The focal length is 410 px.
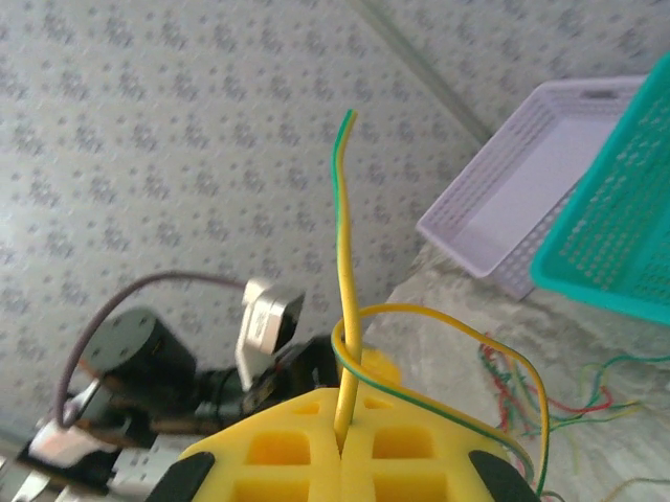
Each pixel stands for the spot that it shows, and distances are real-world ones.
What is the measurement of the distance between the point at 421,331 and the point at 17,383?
69.7 centimetres

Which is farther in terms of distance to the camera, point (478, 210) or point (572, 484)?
point (478, 210)

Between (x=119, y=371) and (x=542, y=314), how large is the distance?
491mm

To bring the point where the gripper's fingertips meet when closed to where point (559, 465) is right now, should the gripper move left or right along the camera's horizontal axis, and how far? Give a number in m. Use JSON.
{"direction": "right", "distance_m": 0.227}

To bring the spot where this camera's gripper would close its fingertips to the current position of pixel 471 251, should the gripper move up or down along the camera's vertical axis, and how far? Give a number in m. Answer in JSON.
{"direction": "up", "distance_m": 0.035}

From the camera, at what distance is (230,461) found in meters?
0.061

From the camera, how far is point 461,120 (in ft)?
3.028

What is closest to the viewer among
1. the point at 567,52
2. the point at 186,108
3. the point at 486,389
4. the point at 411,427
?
the point at 411,427

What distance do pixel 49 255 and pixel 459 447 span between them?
800 mm

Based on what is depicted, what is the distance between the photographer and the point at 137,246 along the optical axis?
730mm

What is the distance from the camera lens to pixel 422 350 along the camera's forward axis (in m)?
0.675

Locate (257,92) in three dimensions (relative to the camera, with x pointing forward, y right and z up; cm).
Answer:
(76.9, -15.0, 30.0)

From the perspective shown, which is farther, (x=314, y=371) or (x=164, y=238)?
(x=164, y=238)

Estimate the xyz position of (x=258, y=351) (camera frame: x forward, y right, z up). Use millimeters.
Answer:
(312, -60, -77)

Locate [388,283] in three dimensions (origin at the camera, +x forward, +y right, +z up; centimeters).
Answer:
(91.8, 11.8, -7.3)

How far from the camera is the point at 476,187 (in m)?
0.760

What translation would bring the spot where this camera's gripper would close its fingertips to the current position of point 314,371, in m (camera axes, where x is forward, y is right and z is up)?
(0.268, -0.020, -0.071)

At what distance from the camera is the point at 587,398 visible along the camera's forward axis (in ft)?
1.406

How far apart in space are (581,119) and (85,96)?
2.749 ft

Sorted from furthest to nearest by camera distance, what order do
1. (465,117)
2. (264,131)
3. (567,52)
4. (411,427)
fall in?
(465,117)
(264,131)
(567,52)
(411,427)

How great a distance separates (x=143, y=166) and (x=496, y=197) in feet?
2.105

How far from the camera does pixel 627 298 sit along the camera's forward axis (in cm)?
34.9

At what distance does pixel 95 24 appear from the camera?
66.8 cm

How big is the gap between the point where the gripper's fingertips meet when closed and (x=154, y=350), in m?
0.239

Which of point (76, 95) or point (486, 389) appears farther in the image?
point (76, 95)

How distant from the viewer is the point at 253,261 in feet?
2.644

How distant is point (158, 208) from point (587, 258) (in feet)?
2.200
